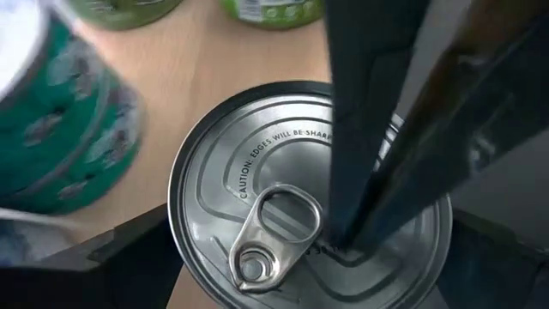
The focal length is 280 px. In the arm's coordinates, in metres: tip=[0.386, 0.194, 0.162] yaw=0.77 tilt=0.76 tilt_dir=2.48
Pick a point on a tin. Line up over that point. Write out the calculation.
Tin: at (310, 190)
Spot straight below the gripper: (302, 205)
Offset right in the image ~ 0.004 m
Offset up in the image ~ -0.003 m
Image right, in the arm's axes = (cos(yaw), sin(yaw)) = (cos(0.77), sin(0.77)) = (0.718, 0.696)
Image up, in the arm's axes = (-sin(yaw), cos(yaw)) = (-0.696, 0.718)
Move = offset right * image right + offset up * image up = 0.004 * (0.718, 0.696) + (-0.003) * (-0.696, 0.718) = (0.005, 0.001) m
Goal = tip + move = (0.386, 0.194) + (0.005, 0.001) = (0.391, 0.195) m
Length of the move = sqrt(0.005**2 + 0.001**2) = 0.005 m
Already lined up (within 0.02 m)? 0.005 < 0.02, so yes
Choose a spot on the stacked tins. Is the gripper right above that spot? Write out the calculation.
Stacked tins: at (64, 142)
Spot straight below the gripper: (302, 205)
Offset right in the image ~ -0.094 m
Offset up in the image ~ 0.023 m
Image right, in the arm's axes = (cos(yaw), sin(yaw)) = (cos(0.77), sin(0.77)) = (0.718, 0.696)
Image up, in the arm's axes = (-sin(yaw), cos(yaw)) = (-0.696, 0.718)
Move = offset right * image right + offset up * image up = -0.094 * (0.718, 0.696) + 0.023 * (-0.696, 0.718) = (-0.083, -0.049) m
Goal = tip + move = (0.386, 0.194) + (-0.083, -0.049) = (0.303, 0.145) m
Length of the move = sqrt((-0.083)**2 + (-0.049)**2) = 0.096 m
Lined up (within 0.02 m)? 0.096 >= 0.02, so no
